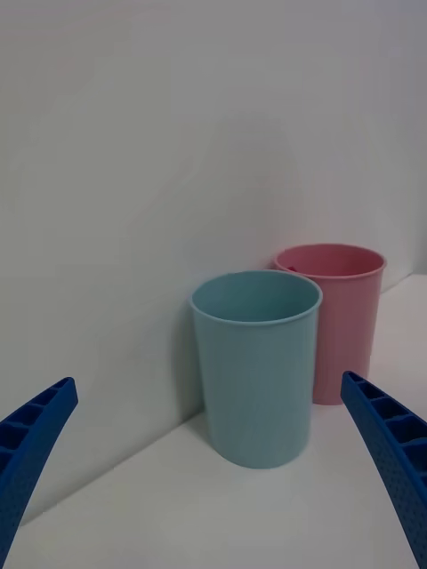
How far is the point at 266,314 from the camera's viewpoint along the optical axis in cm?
50.8

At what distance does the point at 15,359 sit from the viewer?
0.367 metres

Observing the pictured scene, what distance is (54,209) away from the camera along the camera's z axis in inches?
13.95

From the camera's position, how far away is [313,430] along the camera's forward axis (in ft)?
1.651

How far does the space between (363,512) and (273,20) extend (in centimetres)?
62.4

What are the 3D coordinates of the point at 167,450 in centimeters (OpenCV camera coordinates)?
(-6.2, 23.0, 48.9)

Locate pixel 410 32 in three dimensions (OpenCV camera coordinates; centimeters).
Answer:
(38.3, -49.1, 67.0)

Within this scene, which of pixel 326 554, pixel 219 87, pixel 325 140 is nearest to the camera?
pixel 326 554

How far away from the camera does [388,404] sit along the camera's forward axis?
12.4cm

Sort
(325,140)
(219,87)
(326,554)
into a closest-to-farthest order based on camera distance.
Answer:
(326,554) < (219,87) < (325,140)

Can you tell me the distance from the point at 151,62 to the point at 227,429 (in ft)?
1.444

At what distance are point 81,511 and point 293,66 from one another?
2.163 feet

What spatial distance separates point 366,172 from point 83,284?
59.3cm

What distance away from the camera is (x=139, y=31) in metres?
0.363

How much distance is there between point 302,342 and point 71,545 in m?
0.339

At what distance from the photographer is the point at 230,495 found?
0.420 m

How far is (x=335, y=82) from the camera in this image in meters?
0.572

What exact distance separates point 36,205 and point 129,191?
3.93 inches

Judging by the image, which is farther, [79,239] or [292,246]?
[292,246]

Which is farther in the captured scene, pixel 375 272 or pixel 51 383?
pixel 375 272

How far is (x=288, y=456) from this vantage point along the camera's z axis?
0.452m

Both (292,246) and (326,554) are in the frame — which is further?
(292,246)

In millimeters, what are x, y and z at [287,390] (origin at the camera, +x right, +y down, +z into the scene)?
(90, 124, 414)
